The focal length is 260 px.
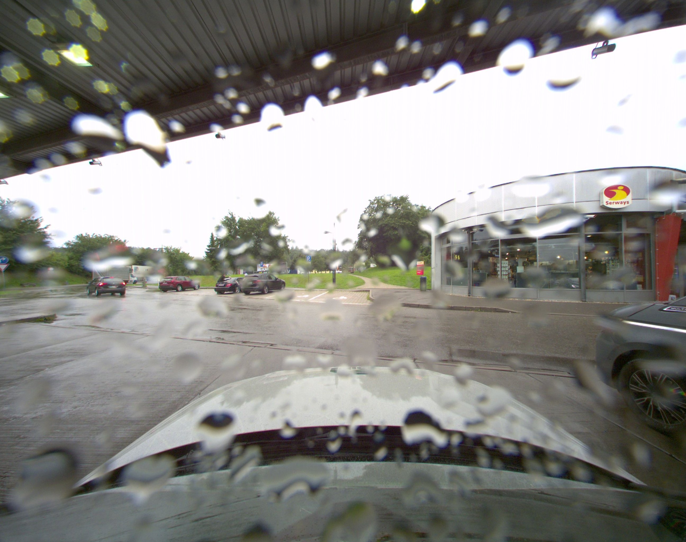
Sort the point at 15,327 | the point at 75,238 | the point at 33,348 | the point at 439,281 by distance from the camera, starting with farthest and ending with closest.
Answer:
the point at 75,238, the point at 439,281, the point at 15,327, the point at 33,348

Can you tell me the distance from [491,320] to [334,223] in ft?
59.6

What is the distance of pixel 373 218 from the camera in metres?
42.1

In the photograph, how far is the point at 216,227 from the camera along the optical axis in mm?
55036

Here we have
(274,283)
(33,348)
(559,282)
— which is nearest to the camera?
(33,348)

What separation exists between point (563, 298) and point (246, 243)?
4890cm

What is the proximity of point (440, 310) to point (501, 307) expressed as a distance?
2160 millimetres

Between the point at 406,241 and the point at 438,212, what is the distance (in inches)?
1105

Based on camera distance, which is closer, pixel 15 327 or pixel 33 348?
pixel 33 348

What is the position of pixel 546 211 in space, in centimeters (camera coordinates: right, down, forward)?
(864, -250, 1118)

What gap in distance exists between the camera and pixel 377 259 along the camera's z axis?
54052 millimetres

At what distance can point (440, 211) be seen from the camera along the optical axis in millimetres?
15896

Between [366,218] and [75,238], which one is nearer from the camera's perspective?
[366,218]

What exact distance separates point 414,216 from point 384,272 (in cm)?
1393

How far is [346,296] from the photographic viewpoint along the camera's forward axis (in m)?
16.3

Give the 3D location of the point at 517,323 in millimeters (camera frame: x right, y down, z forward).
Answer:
(4858, 1524, 7354)

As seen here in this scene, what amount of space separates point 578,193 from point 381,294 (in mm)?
9881

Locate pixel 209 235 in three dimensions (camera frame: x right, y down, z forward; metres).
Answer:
(-25.53, -6.24, 47.50)

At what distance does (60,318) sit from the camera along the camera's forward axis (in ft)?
30.0

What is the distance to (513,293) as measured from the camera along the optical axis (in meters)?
12.2

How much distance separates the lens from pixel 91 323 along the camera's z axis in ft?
26.9

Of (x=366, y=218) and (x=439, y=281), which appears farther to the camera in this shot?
(x=366, y=218)

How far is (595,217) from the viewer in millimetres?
11207
